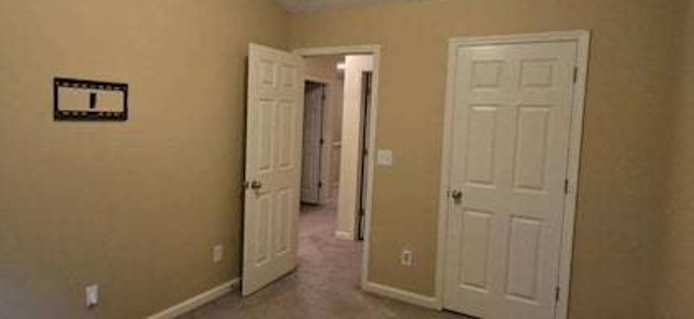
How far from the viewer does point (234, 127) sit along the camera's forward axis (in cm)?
319

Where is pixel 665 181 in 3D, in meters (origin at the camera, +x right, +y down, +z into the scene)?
(1.72, 0.11, 2.58)

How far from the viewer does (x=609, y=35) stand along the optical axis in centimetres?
264

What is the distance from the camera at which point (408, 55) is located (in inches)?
126

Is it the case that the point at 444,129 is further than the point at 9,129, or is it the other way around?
the point at 444,129

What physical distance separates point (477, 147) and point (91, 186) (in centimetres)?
244

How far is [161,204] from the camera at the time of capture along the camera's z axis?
2.68 metres

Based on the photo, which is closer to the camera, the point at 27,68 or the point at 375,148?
the point at 27,68

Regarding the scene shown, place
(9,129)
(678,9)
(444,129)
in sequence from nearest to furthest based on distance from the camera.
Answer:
1. (9,129)
2. (678,9)
3. (444,129)

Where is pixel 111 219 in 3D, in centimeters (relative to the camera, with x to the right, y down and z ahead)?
(-138, 35, 237)

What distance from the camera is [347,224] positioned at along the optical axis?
196 inches

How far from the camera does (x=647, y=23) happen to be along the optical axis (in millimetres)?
2544

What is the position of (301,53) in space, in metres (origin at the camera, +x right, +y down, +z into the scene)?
(-0.40, -0.91, 3.60)

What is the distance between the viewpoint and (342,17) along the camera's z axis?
3407 millimetres

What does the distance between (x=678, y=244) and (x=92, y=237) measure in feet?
9.50

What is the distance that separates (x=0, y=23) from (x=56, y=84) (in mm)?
357

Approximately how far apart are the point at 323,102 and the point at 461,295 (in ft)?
13.1

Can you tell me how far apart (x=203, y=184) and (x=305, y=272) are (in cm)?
135

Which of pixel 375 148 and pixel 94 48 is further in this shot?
pixel 375 148

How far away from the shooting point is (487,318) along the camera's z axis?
10.3ft

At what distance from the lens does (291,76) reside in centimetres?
347

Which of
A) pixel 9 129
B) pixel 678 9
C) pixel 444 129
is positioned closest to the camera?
pixel 9 129

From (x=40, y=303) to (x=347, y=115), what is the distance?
344 cm
